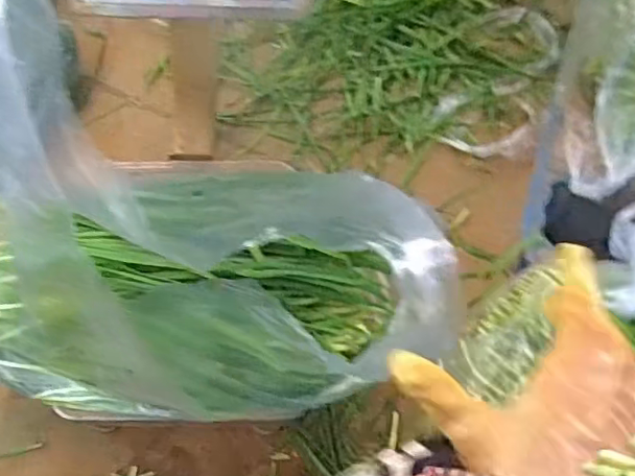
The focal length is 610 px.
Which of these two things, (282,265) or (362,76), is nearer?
(282,265)

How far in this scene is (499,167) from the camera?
974 mm

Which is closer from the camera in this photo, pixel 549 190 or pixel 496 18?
pixel 549 190

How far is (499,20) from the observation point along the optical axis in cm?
108.4

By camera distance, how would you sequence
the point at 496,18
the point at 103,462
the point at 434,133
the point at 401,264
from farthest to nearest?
the point at 496,18, the point at 434,133, the point at 103,462, the point at 401,264

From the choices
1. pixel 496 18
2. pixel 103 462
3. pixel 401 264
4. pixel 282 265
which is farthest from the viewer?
pixel 496 18

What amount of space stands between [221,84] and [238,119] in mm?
70

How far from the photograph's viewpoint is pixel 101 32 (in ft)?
3.328

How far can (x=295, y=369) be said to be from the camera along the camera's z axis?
0.538 metres

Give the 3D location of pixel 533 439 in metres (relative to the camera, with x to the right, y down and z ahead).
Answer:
(0.098, 0.095, 0.295)

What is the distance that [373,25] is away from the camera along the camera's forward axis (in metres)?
1.041

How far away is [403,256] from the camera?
1.204ft

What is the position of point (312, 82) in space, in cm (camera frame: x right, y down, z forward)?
(-1.6, -23.7, 99.6)

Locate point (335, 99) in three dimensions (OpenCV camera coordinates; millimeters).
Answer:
(19, -207, 982)

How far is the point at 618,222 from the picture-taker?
2.485 ft

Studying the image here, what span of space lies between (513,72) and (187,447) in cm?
75.5

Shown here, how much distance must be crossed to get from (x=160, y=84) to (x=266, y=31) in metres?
0.200

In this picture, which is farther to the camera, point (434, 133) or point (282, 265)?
point (434, 133)

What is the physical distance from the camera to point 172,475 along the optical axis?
28.24 inches

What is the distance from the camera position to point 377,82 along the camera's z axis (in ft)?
3.254

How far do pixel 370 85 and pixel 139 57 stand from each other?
37.3cm

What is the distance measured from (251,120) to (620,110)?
482 millimetres

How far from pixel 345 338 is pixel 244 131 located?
460mm
